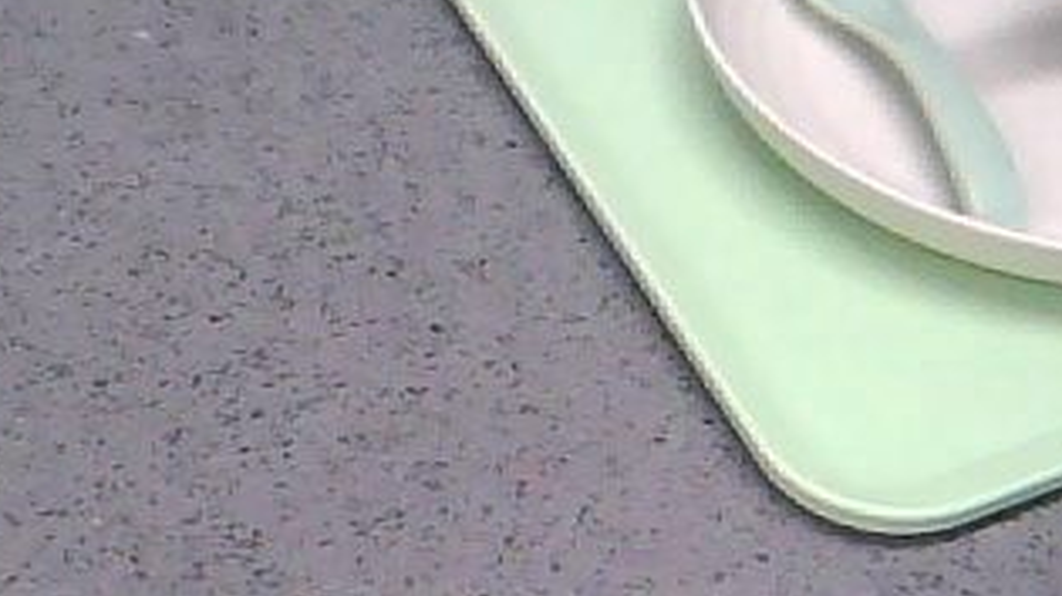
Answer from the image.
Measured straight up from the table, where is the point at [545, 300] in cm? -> 0.0
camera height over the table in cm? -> 28.7
